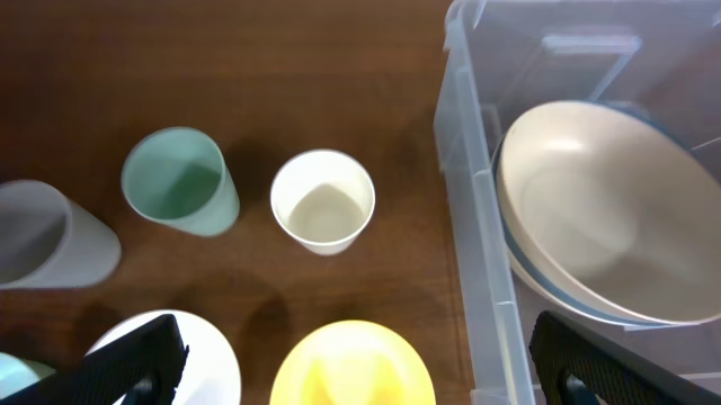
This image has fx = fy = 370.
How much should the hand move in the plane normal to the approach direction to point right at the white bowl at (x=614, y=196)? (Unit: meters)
right by 0.257; down by 0.084
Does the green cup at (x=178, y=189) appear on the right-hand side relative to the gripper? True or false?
false
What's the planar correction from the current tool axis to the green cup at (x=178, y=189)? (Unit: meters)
left by 0.170; down by 0.065
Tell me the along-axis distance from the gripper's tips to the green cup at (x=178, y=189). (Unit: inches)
9.3
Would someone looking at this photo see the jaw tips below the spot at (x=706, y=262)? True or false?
true
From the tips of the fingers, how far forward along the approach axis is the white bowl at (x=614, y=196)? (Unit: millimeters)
264
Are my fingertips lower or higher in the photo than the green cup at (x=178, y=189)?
lower
